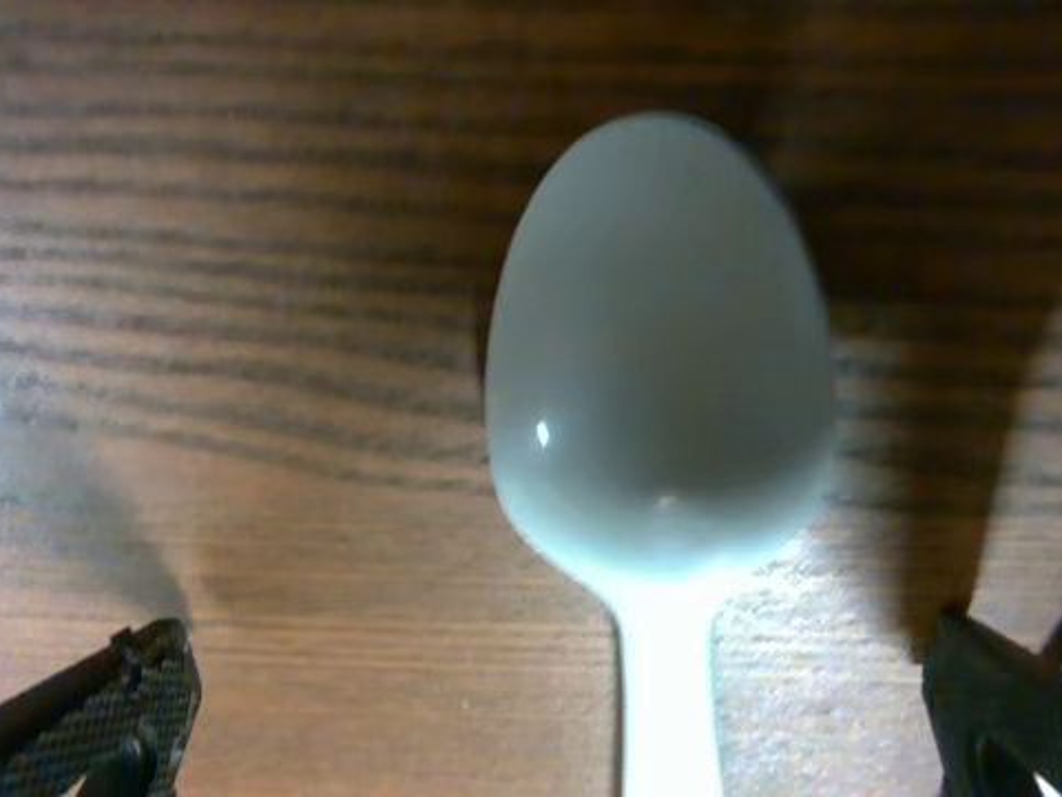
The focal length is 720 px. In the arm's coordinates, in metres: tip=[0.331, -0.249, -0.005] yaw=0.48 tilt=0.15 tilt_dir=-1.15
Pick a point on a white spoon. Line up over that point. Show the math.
White spoon: at (662, 423)
Going straight down, the gripper lands at: (539, 639)
Offset right in the image ≈ 0.011 m
Offset up in the image ≈ 0.044 m
Image right, in the arm's axes = (cos(yaw), sin(yaw)) = (cos(0.48), sin(0.48)) = (0.887, 0.462)
Image up, in the arm's axes = (-sin(yaw), cos(yaw)) = (-0.462, 0.887)
Move = offset right · image right + offset up · image up = 0.011 · (0.887, 0.462) + 0.044 · (-0.462, 0.887) = (-0.011, 0.044) m
Goal = tip + move = (0.331, -0.249) + (-0.011, 0.044) = (0.320, -0.205) m
Distance to move = √((-0.011)² + 0.044²) = 0.045 m
Lined up already (within 0.02 m)? 0.045 ≥ 0.02, so no
